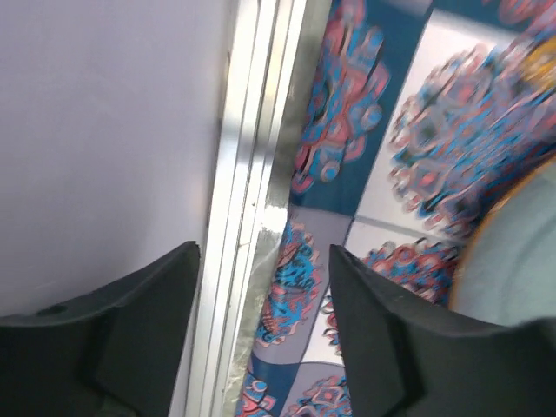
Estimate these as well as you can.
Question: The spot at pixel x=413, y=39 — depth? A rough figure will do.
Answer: 18 centimeters

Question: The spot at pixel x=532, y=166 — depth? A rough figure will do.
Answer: 20 centimeters

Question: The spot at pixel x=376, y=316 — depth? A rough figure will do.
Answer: 8 centimeters

